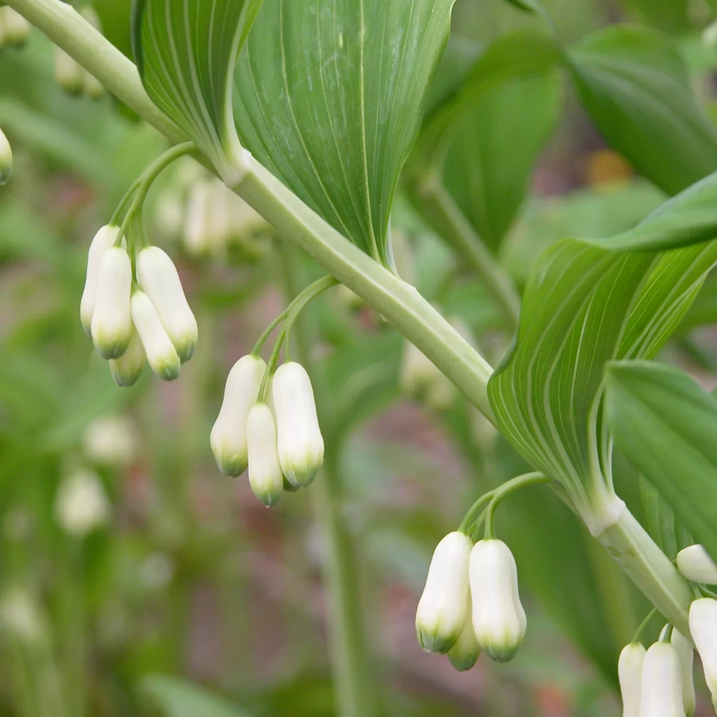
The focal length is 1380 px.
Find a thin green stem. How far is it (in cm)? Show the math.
Position in the image: (472, 248)
Endpoints: (426, 180), (516, 327)
Apparent span = sqrt((516 - 426)**2 + (327 - 180)**2) = 172 px
Physical span ~ 3.6 cm
Distance from the camera = focal length * physical span / apparent span = 1380 * 3.6 / 172 = 28.9 cm
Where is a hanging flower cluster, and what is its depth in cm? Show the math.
Position in the image: (271, 416)
Endpoints: (260, 501), (308, 287)
Apparent span = sqrt((308 - 260)**2 + (501 - 287)**2) = 219 px
Physical span ~ 2.8 cm
Distance from the camera = focal length * physical span / apparent span = 1380 * 2.8 / 219 = 17.6 cm
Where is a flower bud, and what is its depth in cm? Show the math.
Position in the image: (296, 424)
Endpoints: (289, 361), (305, 486)
Apparent span = sqrt((305 - 289)**2 + (486 - 361)**2) = 126 px
Physical span ~ 1.6 cm
Distance from the camera = focal length * physical span / apparent span = 1380 * 1.6 / 126 = 17.5 cm
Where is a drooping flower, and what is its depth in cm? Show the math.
Position in the image: (444, 594)
Endpoints: (433, 652), (457, 531)
Apparent span = sqrt((457 - 433)**2 + (652 - 531)**2) = 123 px
Physical span ~ 1.5 cm
Distance from the camera = focal length * physical span / apparent span = 1380 * 1.5 / 123 = 16.8 cm
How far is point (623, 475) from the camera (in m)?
0.257
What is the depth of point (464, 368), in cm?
17.9
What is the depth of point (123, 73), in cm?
18.6
